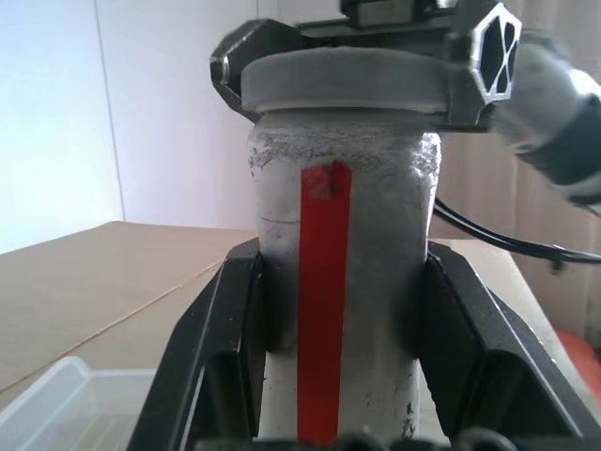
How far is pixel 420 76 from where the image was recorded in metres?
0.066

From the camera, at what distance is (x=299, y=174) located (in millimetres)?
70

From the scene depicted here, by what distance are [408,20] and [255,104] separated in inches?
2.31

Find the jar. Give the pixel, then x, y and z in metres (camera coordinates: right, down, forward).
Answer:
[338, 309], at (0.008, 0.017, 0.074)

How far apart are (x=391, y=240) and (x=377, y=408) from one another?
0.040m

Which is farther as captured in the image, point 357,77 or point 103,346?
point 103,346

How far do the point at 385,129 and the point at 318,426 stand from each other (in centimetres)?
6.5

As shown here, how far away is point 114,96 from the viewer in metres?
0.805

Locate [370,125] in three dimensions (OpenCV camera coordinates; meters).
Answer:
(0.013, -0.018, 0.067)

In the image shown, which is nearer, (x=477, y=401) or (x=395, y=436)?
(x=477, y=401)

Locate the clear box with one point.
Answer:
(66,410)

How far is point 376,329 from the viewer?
7.6cm

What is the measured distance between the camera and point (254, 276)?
0.251 feet

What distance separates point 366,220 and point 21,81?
2.748 feet

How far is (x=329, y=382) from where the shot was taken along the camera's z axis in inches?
3.10

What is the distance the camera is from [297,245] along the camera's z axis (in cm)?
7.4

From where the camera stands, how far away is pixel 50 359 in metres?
0.318

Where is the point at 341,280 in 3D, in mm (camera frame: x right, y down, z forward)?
(8, 10, 73)
